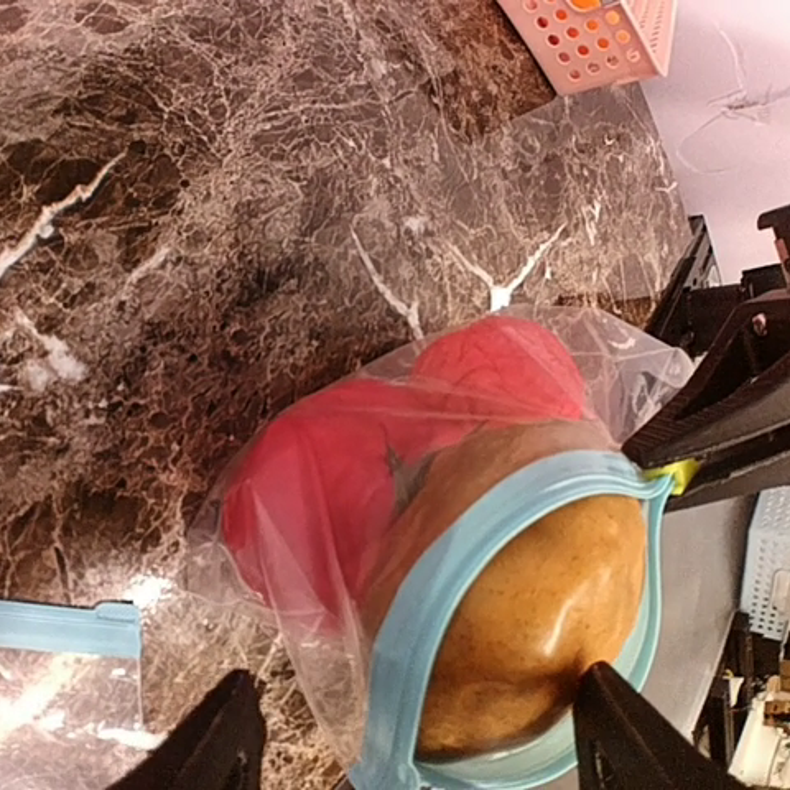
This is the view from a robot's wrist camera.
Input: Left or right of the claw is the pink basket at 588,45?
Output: Pretty sure it's right.
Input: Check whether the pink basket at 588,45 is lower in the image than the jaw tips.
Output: No.
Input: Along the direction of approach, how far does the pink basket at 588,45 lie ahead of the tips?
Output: Roughly 31.6 cm ahead of the tips.
